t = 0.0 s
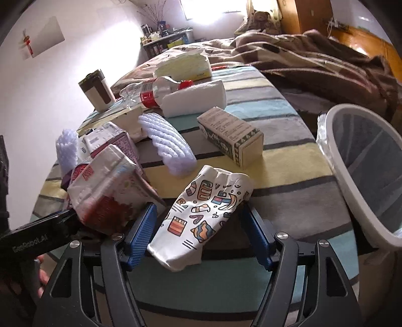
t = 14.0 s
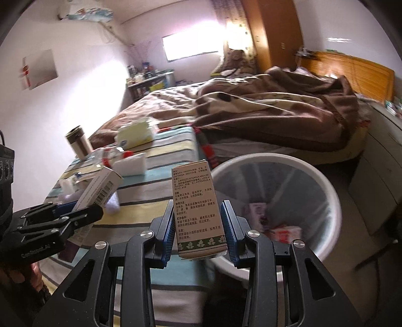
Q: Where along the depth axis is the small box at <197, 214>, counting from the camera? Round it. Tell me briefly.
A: Approximately 4 inches.
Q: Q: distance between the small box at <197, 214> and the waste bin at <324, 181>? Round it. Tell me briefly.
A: Looks like 9 inches.
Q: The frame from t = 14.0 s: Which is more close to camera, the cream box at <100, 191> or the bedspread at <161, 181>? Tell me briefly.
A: Pretty sure it's the cream box.
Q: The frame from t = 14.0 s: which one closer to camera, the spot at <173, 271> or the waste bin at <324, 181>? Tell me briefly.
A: That's the spot at <173, 271>.
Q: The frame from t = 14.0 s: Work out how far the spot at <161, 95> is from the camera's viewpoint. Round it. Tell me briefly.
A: Estimated at 54 inches.
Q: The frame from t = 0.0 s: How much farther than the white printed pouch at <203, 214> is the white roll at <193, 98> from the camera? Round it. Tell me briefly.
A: By about 5 inches.
